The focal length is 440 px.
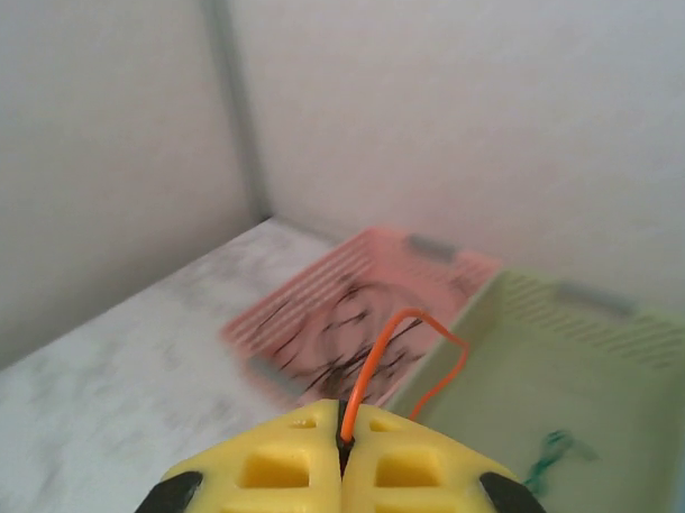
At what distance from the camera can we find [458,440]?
0.442 metres

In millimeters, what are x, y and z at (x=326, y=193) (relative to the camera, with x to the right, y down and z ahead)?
(-29, -112, 790)

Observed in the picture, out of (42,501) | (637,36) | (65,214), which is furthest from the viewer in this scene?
(65,214)

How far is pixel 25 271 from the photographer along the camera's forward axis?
0.649m

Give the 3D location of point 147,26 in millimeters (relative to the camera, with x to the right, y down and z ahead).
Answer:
(-299, -354, 673)

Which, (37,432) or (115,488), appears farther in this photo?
(37,432)

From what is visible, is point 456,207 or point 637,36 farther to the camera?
point 456,207

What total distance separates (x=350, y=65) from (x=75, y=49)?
1.265ft

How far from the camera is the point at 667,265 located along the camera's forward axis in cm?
46.5

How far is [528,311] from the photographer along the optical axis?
21.29 inches

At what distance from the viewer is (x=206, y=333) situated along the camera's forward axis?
2.052 feet

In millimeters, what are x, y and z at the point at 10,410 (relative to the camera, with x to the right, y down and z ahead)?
(-414, 192, 546)

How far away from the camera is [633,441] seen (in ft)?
1.378

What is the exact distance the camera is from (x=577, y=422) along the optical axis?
44.3 centimetres

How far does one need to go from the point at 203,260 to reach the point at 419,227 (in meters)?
0.387

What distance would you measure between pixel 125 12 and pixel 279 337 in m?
0.526

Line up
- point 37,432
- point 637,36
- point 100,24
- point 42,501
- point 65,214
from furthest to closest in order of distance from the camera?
point 65,214 → point 100,24 → point 37,432 → point 42,501 → point 637,36

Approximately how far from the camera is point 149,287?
740 mm

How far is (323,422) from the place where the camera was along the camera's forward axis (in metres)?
0.080

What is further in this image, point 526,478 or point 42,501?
point 42,501

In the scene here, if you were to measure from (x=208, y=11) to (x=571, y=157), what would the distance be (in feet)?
2.017

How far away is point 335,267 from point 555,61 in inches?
13.95

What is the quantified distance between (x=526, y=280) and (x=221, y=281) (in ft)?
1.527
